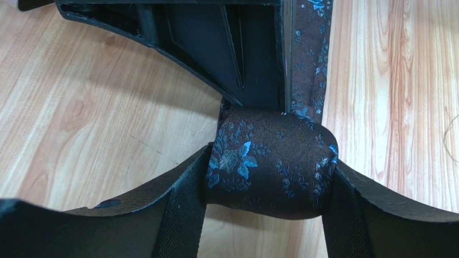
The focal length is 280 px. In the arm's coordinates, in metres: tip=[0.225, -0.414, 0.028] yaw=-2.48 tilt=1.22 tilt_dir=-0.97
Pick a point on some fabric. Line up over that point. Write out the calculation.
Fabric: at (275, 149)
Going straight down, the gripper lands at: (263, 155)
Error right in the image ≈ 0.000 m
Error up in the image ≈ -0.004 m
Image right, in the arm's axes = (cos(yaw), sin(yaw)) = (cos(-2.48), sin(-2.48)) = (-0.789, -0.614)
Image up, in the arm's axes = (-sin(yaw), cos(yaw)) = (0.614, -0.789)
Move = error right × image right + error up × image up = 0.000 × (-0.789, -0.614) + (-0.004) × (0.614, -0.789) = (-0.002, 0.003) m
Goal = tip + move = (0.225, -0.414) + (-0.002, 0.003) = (0.223, -0.411) m
Length of the move = √((-0.002)² + 0.003²) = 0.004 m
Already lined up (within 0.02 m)? 0.004 < 0.02, so yes
